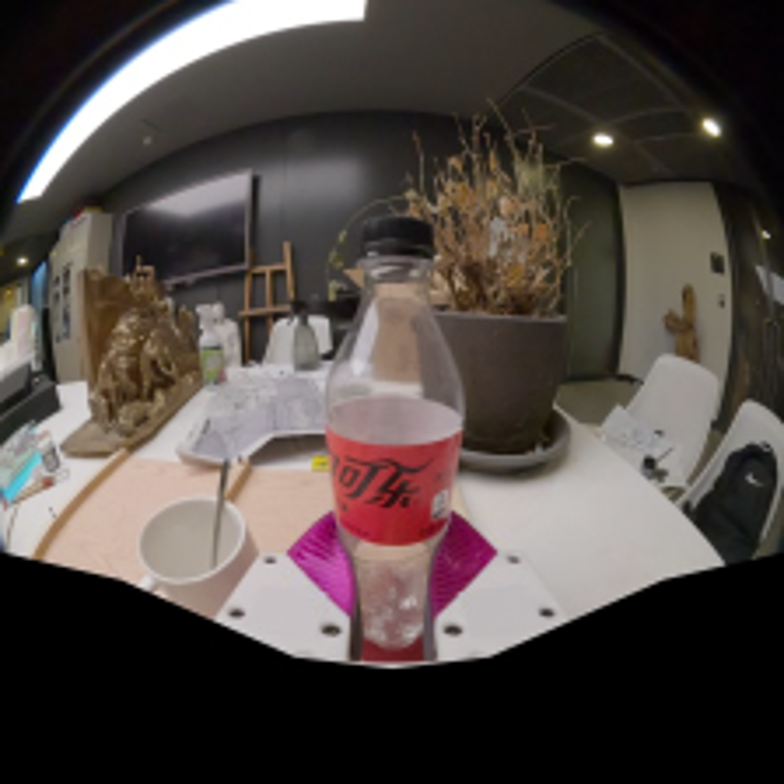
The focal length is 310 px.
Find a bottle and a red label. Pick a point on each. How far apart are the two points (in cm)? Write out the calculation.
Bottle: at (397, 411), depth ~ 8.8 cm
Red label: at (386, 495), depth ~ 9.3 cm
Gap in the image plane ~ 2.8 cm
Depth gap = 9.3 - 8.8 = 0.5 cm
Straight-line distance = sqrt(gap in the image plane**2 + depth gap**2) = sqrt(2.8**2 + 0.5**2) = 2.8 cm
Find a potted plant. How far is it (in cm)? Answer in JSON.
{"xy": [495, 334], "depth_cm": 33.0}
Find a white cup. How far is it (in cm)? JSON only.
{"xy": [176, 547], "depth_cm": 17.0}
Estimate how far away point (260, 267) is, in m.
2.118
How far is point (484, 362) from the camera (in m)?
0.346
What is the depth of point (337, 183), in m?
2.023
